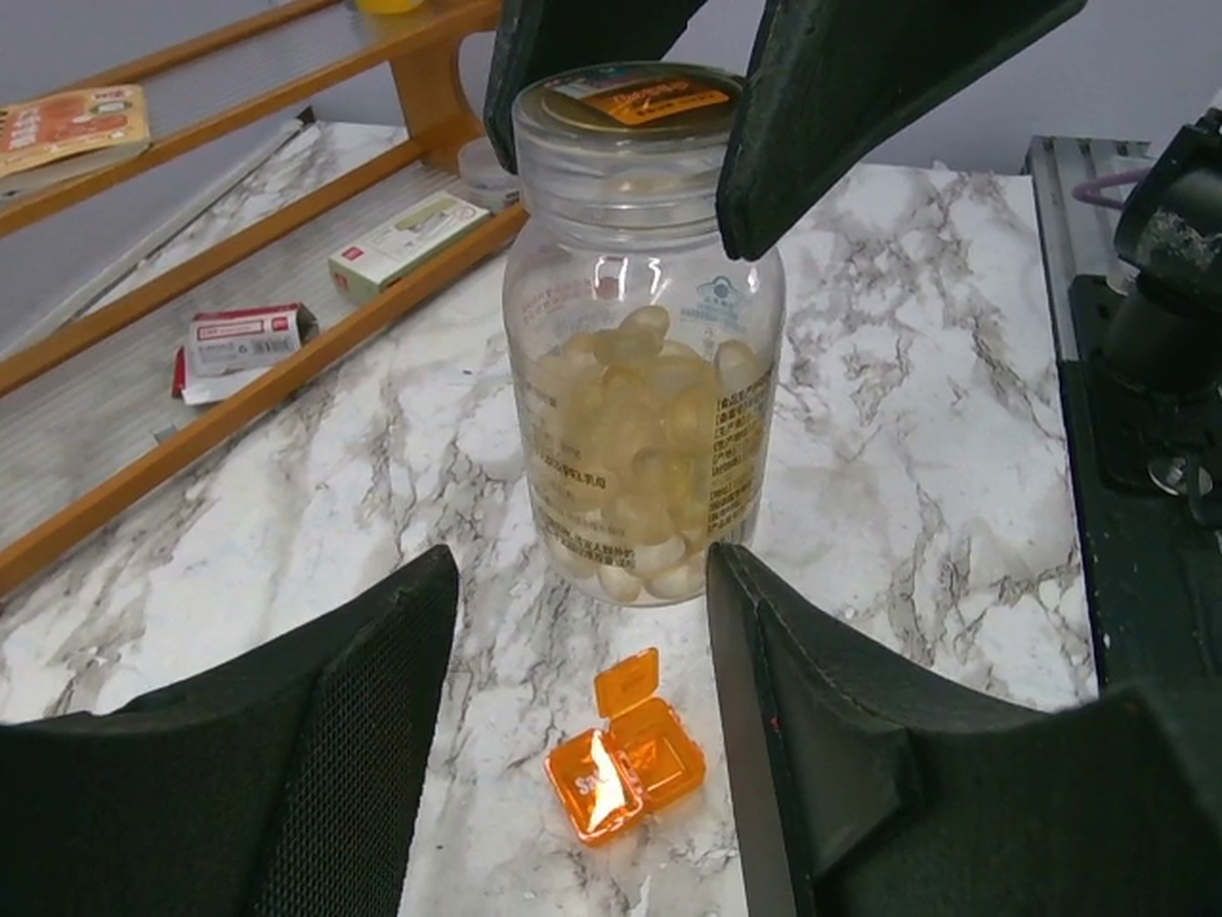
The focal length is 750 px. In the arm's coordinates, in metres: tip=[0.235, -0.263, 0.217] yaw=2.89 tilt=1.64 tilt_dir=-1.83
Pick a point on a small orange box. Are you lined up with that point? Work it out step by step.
Small orange box: at (621, 772)
Spot straight below the gripper: (581, 561)
Gap right in the image ≈ -0.006 m, ignoring height (the point only appears right of the landing spot because of the viewpoint)
Gap up in the image ≈ 0.030 m, ignoring height (the point only appears below the landing spot because of the viewpoint)
Image right, in the arm's axes = (cos(yaw), sin(yaw)) = (cos(2.89), sin(2.89)) = (-0.969, 0.249)
Image up, in the arm's axes = (-sin(yaw), cos(yaw)) = (-0.249, -0.969)
Move = gap right × image right + gap up × image up = -0.006 × (-0.969, 0.249) + 0.030 × (-0.249, -0.969) = (-0.002, -0.031) m
Target = tip + move = (0.235, -0.263) + (-0.002, -0.031) = (0.233, -0.294) m
Distance to move = √((-0.002)² + (-0.031)²) = 0.031 m
Lined up (within 0.02 m)? 0.031 ≥ 0.02, so no
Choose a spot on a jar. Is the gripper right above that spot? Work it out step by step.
Jar: at (642, 333)
Spot straight below the gripper: (581, 561)
Gap right in the image ≈ 0.015 m
Gap up in the image ≈ 0.004 m
Image right, in the arm's axes = (cos(yaw), sin(yaw)) = (cos(2.89), sin(2.89)) = (-0.969, 0.249)
Image up, in the arm's axes = (-sin(yaw), cos(yaw)) = (-0.249, -0.969)
Move = gap right × image right + gap up × image up = 0.015 × (-0.969, 0.249) + 0.004 × (-0.249, -0.969) = (-0.016, 0.000) m
Target = tip + move = (0.235, -0.263) + (-0.016, 0.000) = (0.219, -0.263) m
Distance to move = √((-0.016)² + 0.000²) = 0.016 m
Lined up (within 0.02 m)? 0.016 < 0.02, so yes
